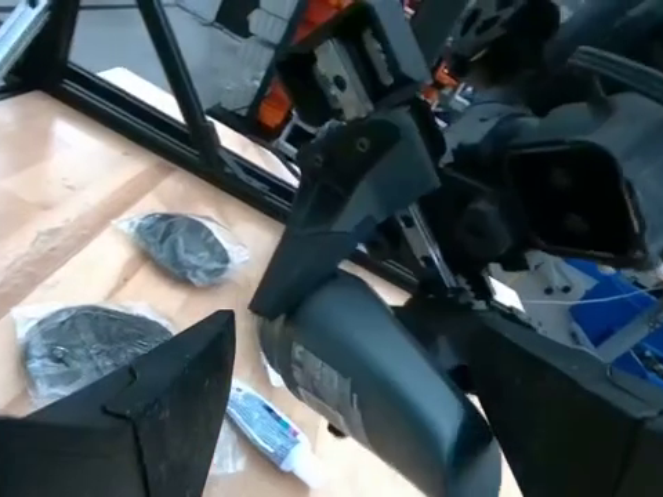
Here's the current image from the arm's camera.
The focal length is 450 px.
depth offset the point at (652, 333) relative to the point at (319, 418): 2574 millimetres
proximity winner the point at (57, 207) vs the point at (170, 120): the point at (57, 207)
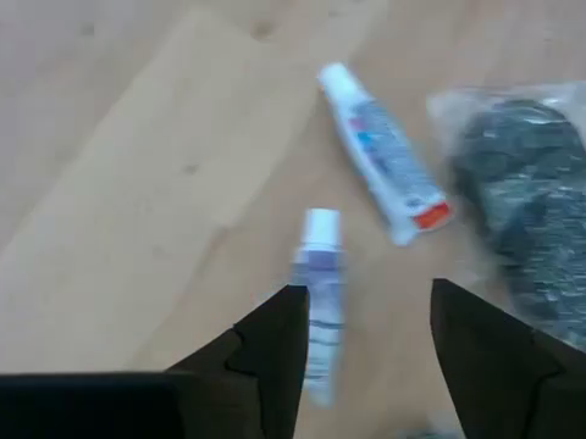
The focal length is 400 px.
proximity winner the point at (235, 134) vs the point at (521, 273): the point at (521, 273)
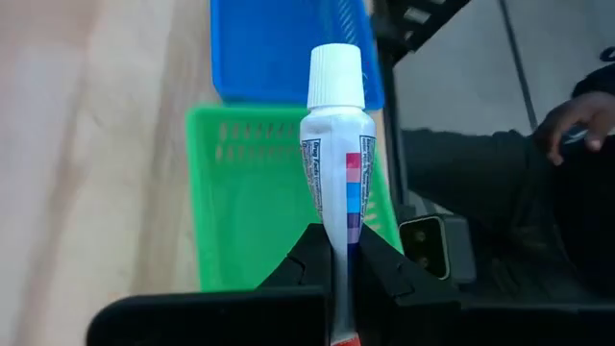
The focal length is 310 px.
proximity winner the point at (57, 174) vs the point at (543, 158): the point at (57, 174)
